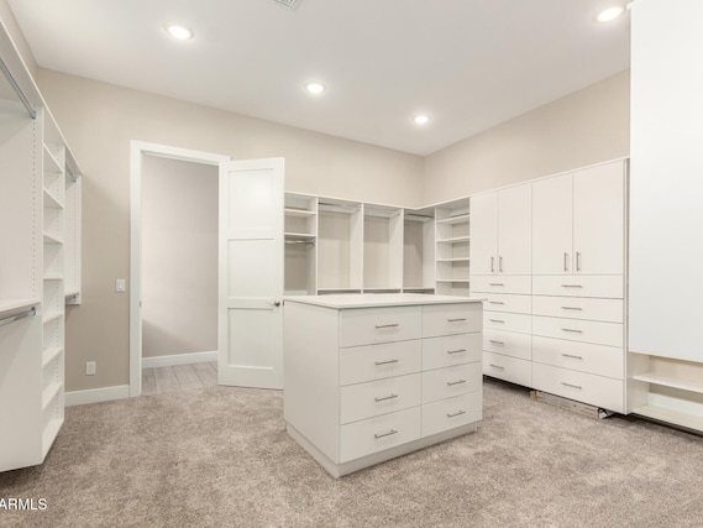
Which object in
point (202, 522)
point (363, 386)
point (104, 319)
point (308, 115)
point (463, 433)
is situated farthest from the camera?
point (308, 115)

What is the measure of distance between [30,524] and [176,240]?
3.69 meters

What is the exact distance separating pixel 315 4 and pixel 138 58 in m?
1.66

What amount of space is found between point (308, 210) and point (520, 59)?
102 inches

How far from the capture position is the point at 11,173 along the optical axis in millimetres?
1857

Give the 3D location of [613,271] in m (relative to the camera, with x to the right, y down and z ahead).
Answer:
(2.03, 0.06, 2.82)

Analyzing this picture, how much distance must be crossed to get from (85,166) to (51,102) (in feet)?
1.90

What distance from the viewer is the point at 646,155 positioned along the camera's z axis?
7.64ft

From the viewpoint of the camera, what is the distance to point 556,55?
3.01 metres

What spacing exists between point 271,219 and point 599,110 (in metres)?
3.31

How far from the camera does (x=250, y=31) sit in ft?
9.05

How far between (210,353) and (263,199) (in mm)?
2489

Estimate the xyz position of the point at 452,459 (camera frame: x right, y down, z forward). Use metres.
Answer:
(0.62, 1.18, 2.22)

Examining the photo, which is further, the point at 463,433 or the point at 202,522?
the point at 463,433

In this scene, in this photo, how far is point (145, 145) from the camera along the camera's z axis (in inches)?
141

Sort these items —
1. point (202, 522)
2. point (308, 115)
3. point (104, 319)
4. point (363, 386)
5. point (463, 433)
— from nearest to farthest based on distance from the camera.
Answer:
1. point (202, 522)
2. point (363, 386)
3. point (463, 433)
4. point (104, 319)
5. point (308, 115)

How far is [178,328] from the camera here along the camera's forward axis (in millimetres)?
4932

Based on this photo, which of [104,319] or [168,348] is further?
[168,348]

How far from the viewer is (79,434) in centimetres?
261

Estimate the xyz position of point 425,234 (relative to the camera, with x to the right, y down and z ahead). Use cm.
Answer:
(109, -43, 538)

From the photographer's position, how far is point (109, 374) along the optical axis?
344cm

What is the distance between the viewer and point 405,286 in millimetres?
5262

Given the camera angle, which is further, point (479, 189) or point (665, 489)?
point (479, 189)
